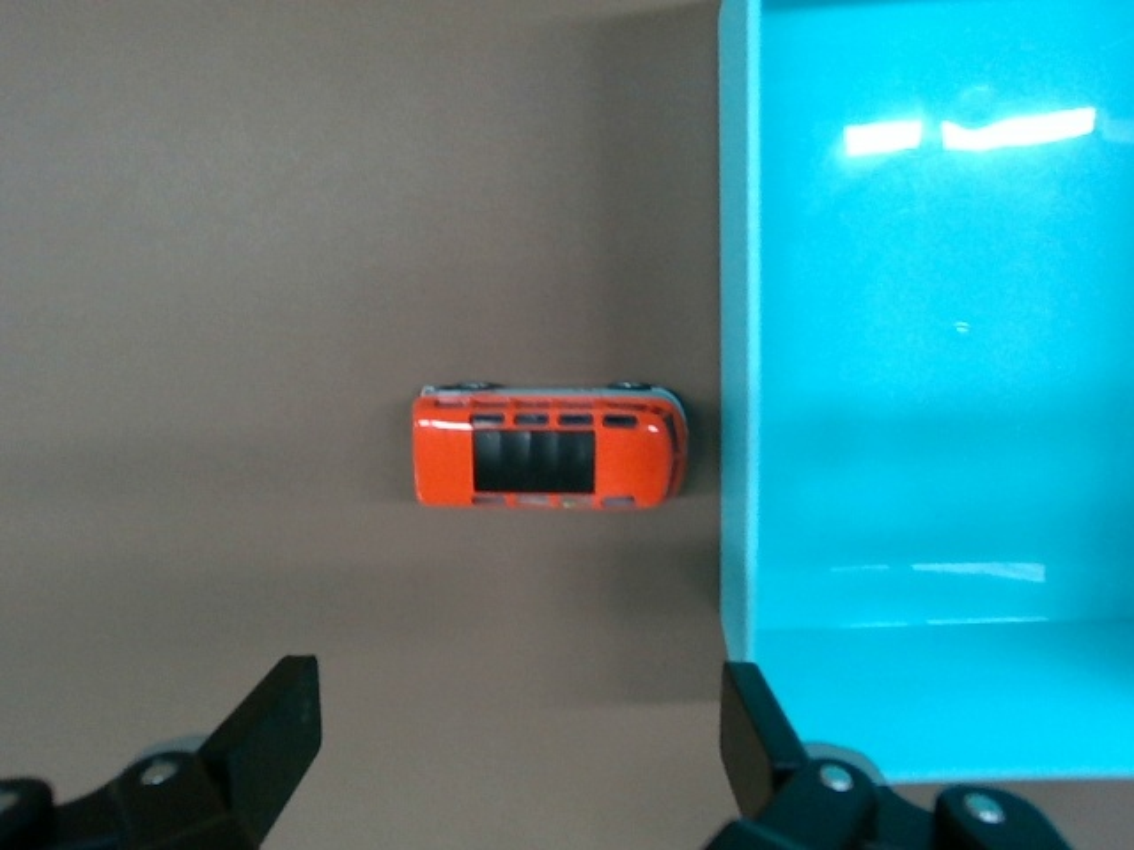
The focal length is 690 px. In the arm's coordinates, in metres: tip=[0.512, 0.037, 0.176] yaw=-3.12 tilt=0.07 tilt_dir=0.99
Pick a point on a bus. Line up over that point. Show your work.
Bus: pixel (550, 450)
Where the gripper would land: (560, 485)
Error right in the image: about -0.001 m
Error up in the image: about 0.029 m
Image right, in the arm's axes = (cos(yaw), sin(yaw)) = (cos(-3.12), sin(-3.12)) = (-1.000, -0.022)
Image up, in the arm's axes = (-sin(yaw), cos(yaw)) = (0.022, -1.000)
Move = error right * image right + error up * image up = -0.001 * (-1.000, -0.022) + 0.029 * (0.022, -1.000) = (0.002, -0.029) m
Goal = tip + move = (0.512, 0.037) + (0.002, -0.029) = (0.514, 0.008) m
Distance to move = sqrt(0.002^2 + (-0.029)^2) = 0.029 m
Lined up to begin with (within 0.02 m)? 0.029 >= 0.02, so no
